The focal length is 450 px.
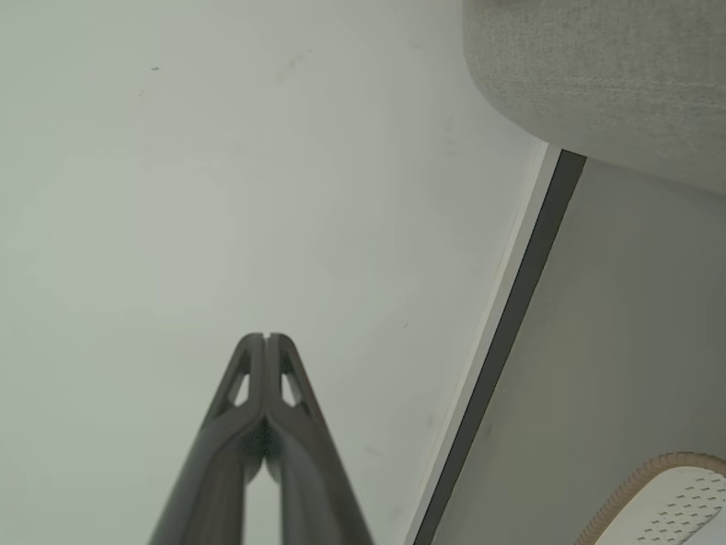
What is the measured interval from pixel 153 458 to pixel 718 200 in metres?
0.884

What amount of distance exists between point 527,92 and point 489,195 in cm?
39.8

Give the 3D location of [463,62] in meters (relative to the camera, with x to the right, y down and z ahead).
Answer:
(0.123, -0.266, 0.631)

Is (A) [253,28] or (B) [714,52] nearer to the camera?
(B) [714,52]

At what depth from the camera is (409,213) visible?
695mm

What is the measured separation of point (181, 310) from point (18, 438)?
15.51 inches

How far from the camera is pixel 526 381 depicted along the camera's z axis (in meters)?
0.798

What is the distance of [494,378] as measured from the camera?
0.860 m

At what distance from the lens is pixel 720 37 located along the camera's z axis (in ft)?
0.625

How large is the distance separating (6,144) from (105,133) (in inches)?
5.00

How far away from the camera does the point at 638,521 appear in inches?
17.48

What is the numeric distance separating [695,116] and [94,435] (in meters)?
0.852

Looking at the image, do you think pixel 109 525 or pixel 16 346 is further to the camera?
pixel 109 525

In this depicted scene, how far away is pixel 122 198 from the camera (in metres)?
0.574

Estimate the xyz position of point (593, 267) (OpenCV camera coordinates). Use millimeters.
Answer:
(314, -5, 696)

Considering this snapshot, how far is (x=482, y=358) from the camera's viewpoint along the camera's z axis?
826mm

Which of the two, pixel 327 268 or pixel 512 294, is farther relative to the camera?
pixel 512 294

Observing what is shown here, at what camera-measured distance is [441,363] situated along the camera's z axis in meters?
0.822

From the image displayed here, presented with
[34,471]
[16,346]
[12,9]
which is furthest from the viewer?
[34,471]

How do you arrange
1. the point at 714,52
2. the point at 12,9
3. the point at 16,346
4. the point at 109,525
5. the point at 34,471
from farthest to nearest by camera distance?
1. the point at 109,525
2. the point at 34,471
3. the point at 16,346
4. the point at 12,9
5. the point at 714,52

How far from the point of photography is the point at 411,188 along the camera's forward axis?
0.680 metres

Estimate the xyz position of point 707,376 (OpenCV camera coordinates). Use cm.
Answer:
(36.0, 11.2, 52.9)

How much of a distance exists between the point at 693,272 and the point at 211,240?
58.2 centimetres
